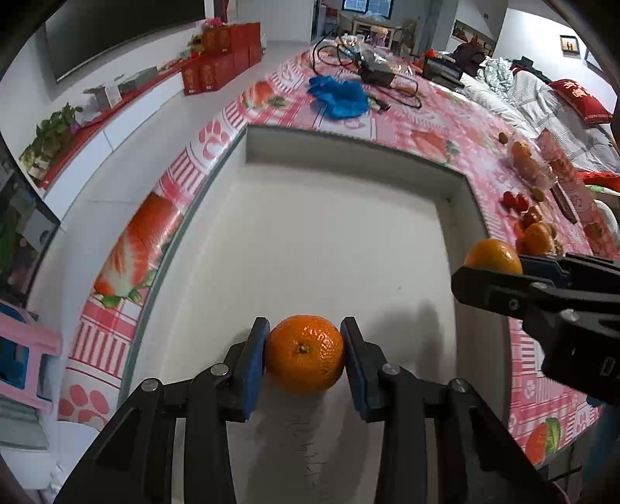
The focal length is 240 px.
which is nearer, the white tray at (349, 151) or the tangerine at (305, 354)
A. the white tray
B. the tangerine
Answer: B
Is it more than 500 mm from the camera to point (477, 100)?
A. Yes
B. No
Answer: A
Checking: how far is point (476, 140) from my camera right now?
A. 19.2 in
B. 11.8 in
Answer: B
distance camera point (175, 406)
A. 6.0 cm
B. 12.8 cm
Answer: A
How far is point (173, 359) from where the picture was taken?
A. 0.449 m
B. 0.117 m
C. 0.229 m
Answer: B
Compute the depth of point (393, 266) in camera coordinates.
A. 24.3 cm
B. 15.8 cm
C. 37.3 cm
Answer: B
